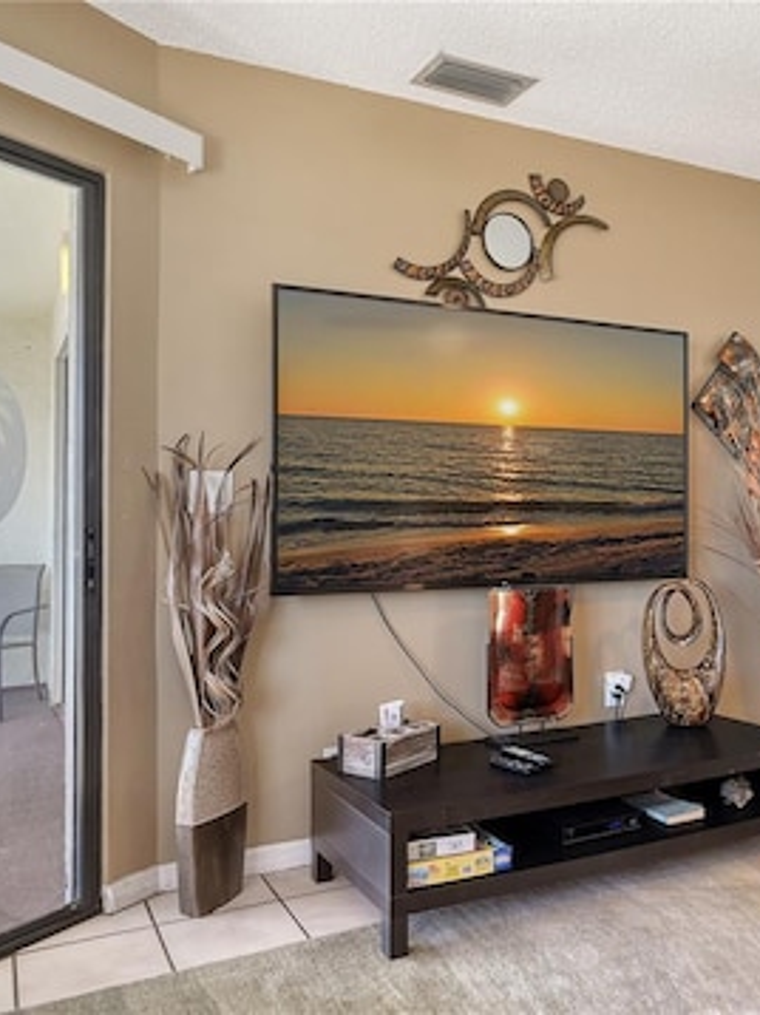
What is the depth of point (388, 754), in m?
2.531
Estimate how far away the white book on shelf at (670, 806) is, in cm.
273.0
